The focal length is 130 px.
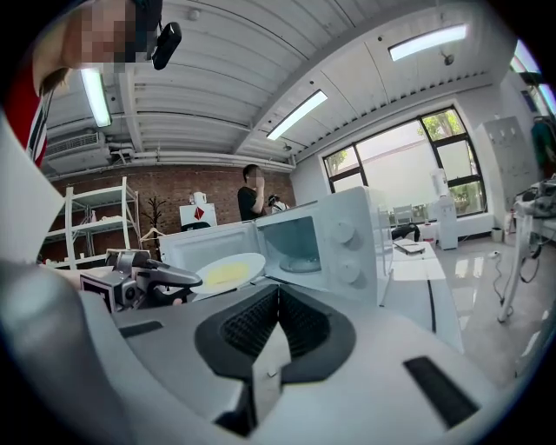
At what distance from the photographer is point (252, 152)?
270.7 cm

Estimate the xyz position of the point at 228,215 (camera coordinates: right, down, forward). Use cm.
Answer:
(-96.2, -9.7, 241.9)

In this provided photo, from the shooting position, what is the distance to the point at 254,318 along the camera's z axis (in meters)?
0.072

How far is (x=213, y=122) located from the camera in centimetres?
151.4

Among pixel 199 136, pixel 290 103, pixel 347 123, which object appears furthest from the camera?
pixel 347 123

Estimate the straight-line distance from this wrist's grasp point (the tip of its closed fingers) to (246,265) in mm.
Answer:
129

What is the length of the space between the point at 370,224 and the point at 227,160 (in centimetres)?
270.0

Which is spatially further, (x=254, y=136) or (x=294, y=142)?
(x=294, y=142)

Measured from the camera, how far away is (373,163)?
2196 millimetres

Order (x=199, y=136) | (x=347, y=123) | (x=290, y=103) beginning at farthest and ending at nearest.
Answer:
(x=347, y=123), (x=199, y=136), (x=290, y=103)

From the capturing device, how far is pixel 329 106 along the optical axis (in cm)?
167.3

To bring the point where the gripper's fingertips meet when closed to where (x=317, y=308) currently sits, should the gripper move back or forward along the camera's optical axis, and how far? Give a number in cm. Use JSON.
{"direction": "back", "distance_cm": 4.2}

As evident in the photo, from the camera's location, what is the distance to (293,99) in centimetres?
149.2

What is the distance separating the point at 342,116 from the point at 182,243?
9.746 feet

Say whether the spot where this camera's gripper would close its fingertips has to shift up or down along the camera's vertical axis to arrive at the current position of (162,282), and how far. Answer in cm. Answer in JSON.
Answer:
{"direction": "down", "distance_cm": 3.8}

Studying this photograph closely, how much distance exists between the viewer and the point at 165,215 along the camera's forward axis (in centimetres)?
172.5

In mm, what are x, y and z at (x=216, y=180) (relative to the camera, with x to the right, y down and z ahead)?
(-1200, -778, 2364)

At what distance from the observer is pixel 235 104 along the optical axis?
55.44 inches

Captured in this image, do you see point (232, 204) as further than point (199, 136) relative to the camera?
Yes

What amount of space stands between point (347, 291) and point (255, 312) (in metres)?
0.196

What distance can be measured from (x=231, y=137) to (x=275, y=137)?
863 millimetres

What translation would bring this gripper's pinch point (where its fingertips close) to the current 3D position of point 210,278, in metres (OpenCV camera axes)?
(-0.107, 0.046, 0.091)

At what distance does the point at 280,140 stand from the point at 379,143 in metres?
2.048

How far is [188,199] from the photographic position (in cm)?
199.5

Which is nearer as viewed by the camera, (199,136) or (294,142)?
(199,136)

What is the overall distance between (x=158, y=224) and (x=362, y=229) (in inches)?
88.25

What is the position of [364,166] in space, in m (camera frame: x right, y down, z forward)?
(1.808, -1.128, 2.345)
